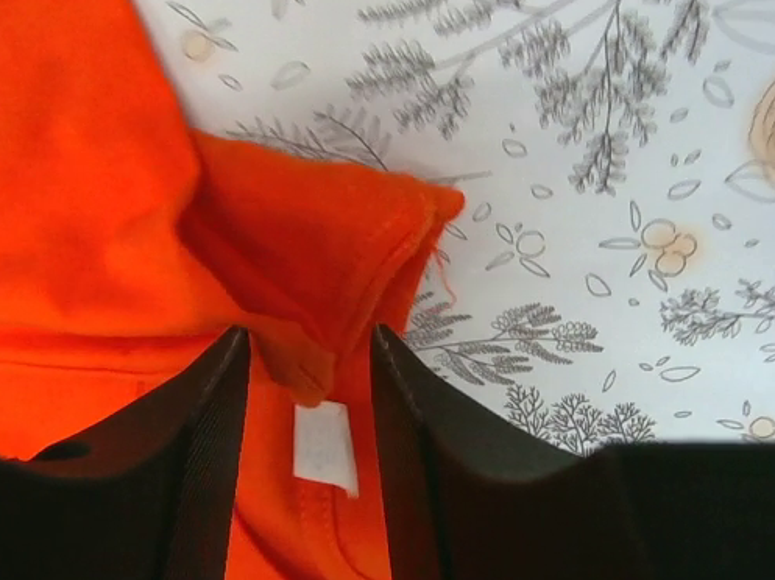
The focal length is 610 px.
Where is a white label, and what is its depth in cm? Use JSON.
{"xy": [322, 443], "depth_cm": 18.4}
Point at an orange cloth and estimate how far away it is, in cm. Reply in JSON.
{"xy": [35, 244], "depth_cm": 18.9}
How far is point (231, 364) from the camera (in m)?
0.12
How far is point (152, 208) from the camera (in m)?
0.18
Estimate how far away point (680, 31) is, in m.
0.17
